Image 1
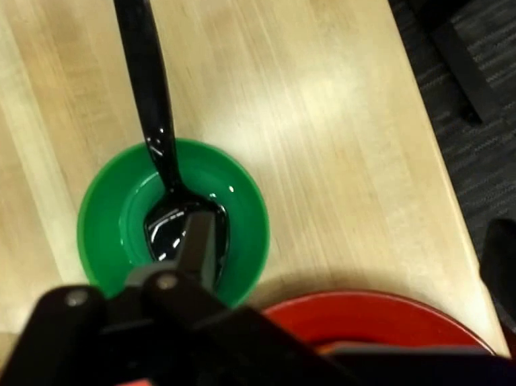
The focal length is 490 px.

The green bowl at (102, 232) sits 12.9 in from the camera.
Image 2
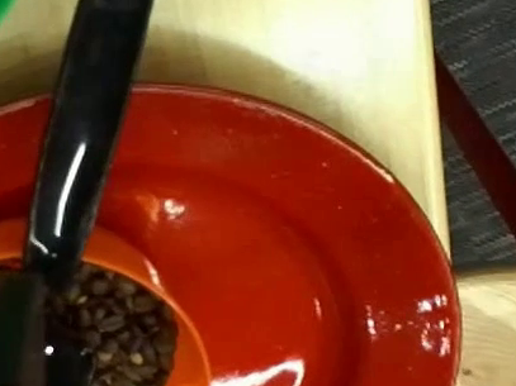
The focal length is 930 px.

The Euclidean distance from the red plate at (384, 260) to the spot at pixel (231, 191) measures 2.5 in.
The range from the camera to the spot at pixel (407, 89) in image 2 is 13.3 in.
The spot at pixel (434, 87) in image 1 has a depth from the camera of 52.3 in.
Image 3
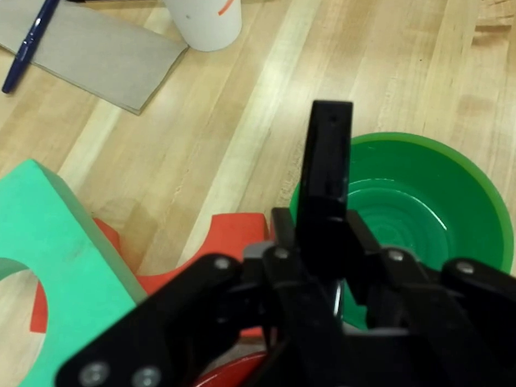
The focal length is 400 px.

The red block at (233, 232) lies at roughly 10.2 in from the camera.
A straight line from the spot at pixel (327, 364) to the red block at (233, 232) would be 7.4 in long.
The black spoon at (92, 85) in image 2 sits 9.7 in from the camera.
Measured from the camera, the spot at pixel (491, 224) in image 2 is 63.6 in away.
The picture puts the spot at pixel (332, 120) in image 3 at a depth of 6.4 in.
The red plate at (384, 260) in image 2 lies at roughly 13.7 in from the camera.
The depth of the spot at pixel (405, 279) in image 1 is 13.9 in.
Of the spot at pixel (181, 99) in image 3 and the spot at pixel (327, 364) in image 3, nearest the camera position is the spot at pixel (327, 364) in image 3.
